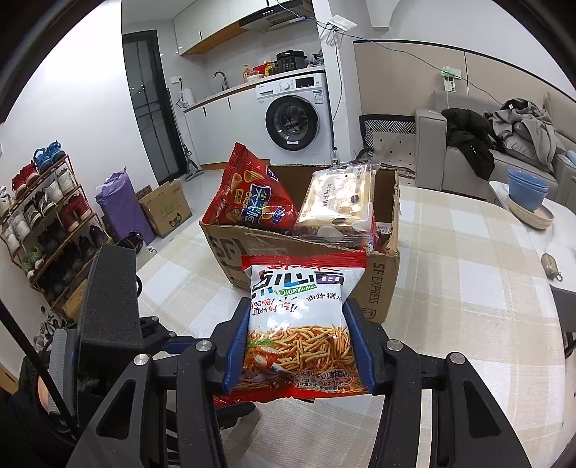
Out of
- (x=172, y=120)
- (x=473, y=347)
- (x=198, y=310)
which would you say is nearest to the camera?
(x=473, y=347)

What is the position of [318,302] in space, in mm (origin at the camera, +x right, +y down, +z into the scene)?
(9, 24, 99)

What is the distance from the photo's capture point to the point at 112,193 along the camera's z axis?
97.3 cm

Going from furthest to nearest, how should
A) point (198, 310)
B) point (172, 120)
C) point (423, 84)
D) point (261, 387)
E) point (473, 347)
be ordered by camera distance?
point (172, 120) → point (423, 84) → point (198, 310) → point (473, 347) → point (261, 387)

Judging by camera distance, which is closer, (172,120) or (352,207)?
(352,207)

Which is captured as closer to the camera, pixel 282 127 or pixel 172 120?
pixel 282 127

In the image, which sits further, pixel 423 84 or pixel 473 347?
pixel 423 84

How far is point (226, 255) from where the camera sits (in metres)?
0.238

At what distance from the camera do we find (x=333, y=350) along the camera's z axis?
8.5 centimetres

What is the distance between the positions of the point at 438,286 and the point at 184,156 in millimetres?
3030

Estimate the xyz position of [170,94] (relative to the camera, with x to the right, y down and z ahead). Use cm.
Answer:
(-155.3, -189.3, 185.7)

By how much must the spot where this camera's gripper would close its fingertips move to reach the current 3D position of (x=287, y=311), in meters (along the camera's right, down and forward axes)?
(-0.006, -0.009, -0.032)

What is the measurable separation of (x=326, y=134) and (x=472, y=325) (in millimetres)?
1823

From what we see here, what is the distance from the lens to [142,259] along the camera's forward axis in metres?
0.864

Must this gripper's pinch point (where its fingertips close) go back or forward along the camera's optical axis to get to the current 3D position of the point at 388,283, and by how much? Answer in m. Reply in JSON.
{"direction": "forward", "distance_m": 0.033}

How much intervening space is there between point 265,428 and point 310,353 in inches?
5.01

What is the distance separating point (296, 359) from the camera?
84mm

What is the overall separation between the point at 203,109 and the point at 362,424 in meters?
2.872

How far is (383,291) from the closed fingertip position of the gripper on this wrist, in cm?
8.1

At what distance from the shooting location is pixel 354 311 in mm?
95

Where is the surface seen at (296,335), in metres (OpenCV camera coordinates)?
(-0.001, 0.036, 0.088)

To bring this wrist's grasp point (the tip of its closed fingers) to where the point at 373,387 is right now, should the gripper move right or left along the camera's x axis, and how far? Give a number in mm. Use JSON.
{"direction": "right", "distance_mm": 24}

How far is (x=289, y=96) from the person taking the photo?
4.978ft

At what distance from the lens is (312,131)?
1.648 metres

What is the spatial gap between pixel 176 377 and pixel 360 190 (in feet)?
0.554

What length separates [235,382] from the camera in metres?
0.068

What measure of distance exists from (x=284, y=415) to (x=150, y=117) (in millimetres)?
2915
